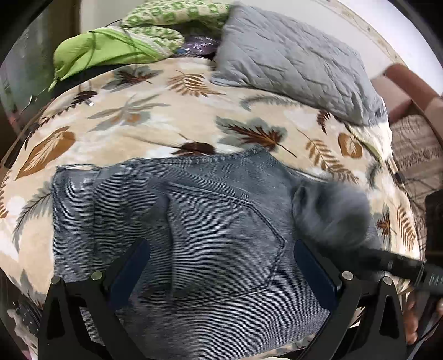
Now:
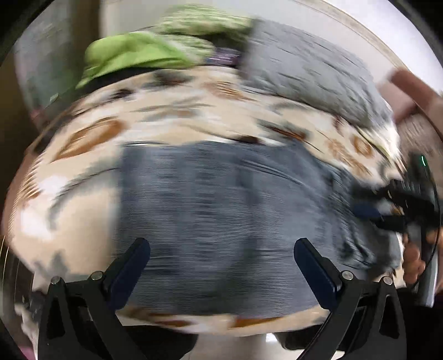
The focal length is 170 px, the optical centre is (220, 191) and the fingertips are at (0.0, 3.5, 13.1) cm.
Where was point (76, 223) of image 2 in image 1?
[32, 246]
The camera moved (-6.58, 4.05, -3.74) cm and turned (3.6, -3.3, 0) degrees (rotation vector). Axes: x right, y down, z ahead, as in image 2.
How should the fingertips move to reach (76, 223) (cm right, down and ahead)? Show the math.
Match in image 1: (32, 246)
Lens distortion: too large to triangulate
Depth ≈ 15.6 cm
Right of the camera ≈ -18.5 cm
Down from the camera ≈ 4.1 cm
From the fingertips = (right, down, depth) - fingertips = (-18.5, 4.1, 15.6) - (0.0, 3.5, 13.1) = (-18.5, 0.6, 2.5) cm
Between the fingers? no
